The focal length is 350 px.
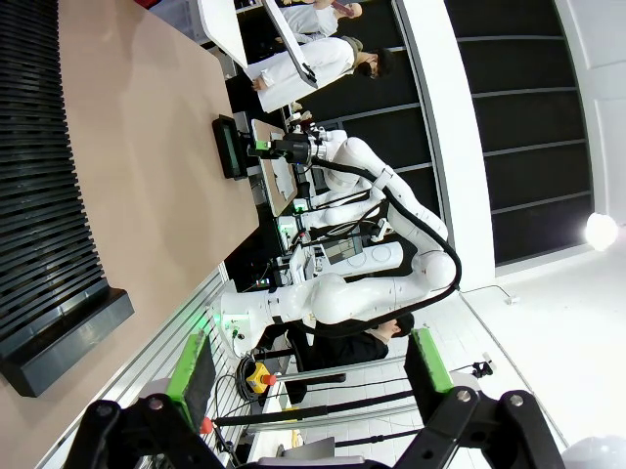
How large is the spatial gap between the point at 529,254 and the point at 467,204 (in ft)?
4.915

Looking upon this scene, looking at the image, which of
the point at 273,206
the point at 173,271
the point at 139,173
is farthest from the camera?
the point at 273,206

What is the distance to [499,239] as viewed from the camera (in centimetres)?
487.0

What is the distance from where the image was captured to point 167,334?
75.7 cm

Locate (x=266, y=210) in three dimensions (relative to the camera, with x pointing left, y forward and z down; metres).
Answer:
(0.279, 2.124, -0.177)

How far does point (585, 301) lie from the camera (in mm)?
3449

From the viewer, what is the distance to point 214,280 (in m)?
1.056

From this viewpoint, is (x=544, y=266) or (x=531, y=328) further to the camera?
(x=544, y=266)

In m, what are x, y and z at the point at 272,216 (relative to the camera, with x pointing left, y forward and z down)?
(0.237, 2.075, -0.138)

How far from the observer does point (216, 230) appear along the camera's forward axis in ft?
2.633

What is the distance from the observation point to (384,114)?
462.9 centimetres

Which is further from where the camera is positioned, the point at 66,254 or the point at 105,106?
the point at 105,106

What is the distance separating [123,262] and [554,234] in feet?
19.594

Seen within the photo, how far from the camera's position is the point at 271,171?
7.259ft

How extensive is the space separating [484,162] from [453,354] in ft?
8.867

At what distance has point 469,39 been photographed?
13.164 ft

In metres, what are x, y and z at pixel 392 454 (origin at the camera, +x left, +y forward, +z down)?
(-0.657, 2.493, 1.768)

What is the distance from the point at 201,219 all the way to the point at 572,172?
576.6 cm

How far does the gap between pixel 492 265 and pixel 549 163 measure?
71.36 inches

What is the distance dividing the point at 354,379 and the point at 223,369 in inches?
112.91

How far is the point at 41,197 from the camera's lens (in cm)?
27.6

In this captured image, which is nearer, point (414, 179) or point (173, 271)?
point (173, 271)

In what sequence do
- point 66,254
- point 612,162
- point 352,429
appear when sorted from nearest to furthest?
point 66,254 < point 352,429 < point 612,162
